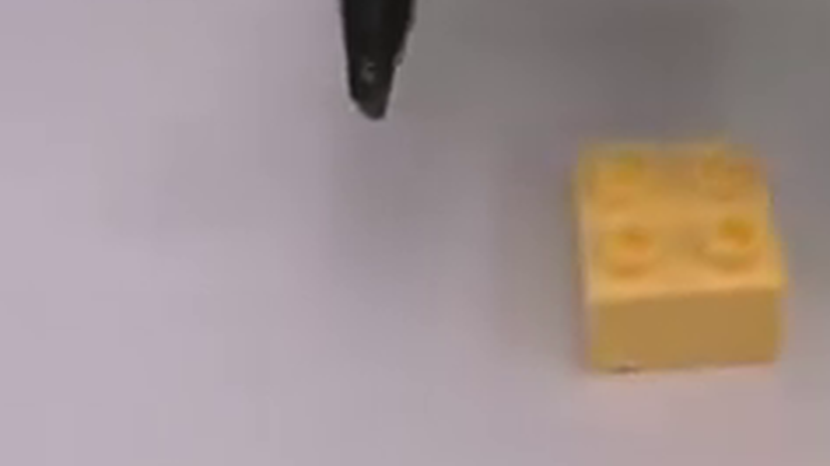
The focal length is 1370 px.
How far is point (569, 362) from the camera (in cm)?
23.5
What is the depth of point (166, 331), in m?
0.247
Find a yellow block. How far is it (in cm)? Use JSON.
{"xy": [677, 264], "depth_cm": 22.7}
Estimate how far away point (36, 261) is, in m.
0.262
